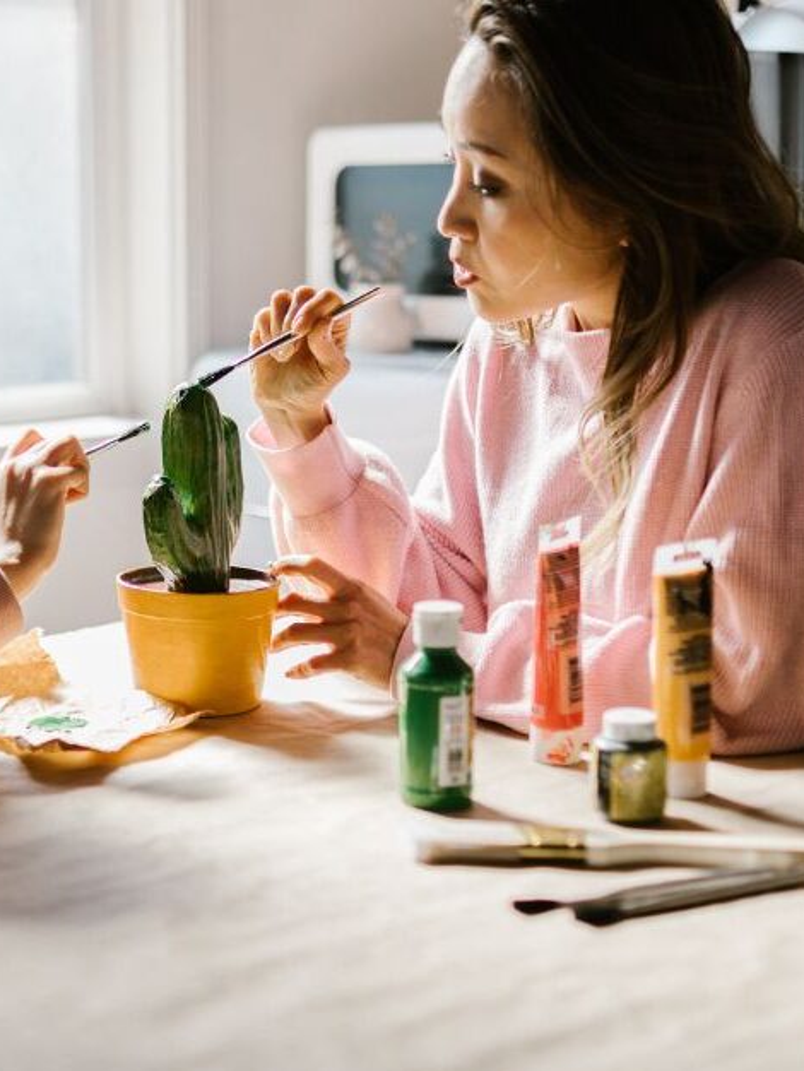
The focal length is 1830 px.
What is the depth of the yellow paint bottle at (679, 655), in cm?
113.0
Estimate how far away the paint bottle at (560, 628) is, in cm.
118.6
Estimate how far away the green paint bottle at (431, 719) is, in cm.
109.5
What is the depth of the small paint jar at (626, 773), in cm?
107.5
